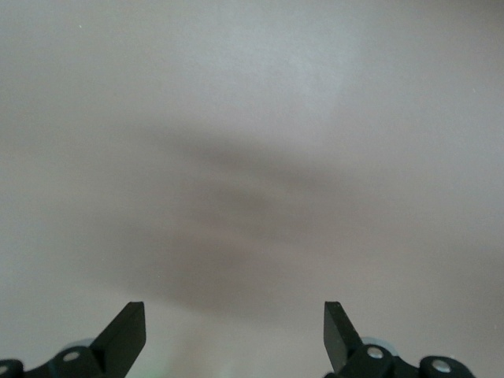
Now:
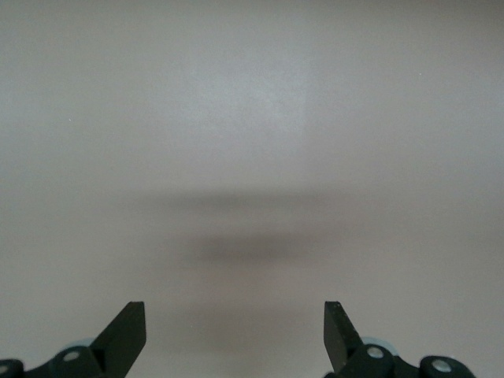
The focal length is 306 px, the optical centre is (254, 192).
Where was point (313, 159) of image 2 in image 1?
[329, 148]
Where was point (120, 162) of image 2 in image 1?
[125, 91]
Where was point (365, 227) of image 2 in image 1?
[359, 231]
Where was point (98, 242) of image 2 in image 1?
[83, 168]
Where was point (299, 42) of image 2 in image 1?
[357, 15]
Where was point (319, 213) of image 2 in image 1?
[318, 204]
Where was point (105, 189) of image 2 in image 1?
[103, 115]
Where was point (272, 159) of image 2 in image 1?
[288, 135]
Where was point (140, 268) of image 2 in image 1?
[121, 206]
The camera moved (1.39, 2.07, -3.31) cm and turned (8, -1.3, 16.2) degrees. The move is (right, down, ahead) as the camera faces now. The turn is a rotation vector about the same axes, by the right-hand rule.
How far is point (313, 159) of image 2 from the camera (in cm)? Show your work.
In image 1: (329, 148)
Lens distortion: small
Corrected for the turn = (329, 148) rotated by (-8, 1.3, -16.2) degrees = (326, 170)
Parallax in x = 326 - 313 = 13 px
Pixels from centre = 326 - 254 = 72 px
Depth = (focal length × move right - pixels from centre × move ahead) / parallax = (306 × 1.39 - 72 × (-3.31)) / 13 = (425.34 - (-238.32)) / 13 = 663.66 / 13 = 51.1 cm
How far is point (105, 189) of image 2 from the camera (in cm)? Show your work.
In image 1: (103, 115)
Lens distortion: small
Corrected for the turn = (103, 115) rotated by (-8, 1.3, -16.2) degrees = (105, 202)
Parallax in y = 202 - 189 = 13 px
Pixels from centre = 202 - 192 = 10 px
Depth = (focal length × move down - pixels from centre × move ahead) / parallax = (306 × 2.07 - 10 × (-3.31)) / 13 = (633.42 - (-33.1)) / 13 = 666.52 / 13 = 51.3 cm
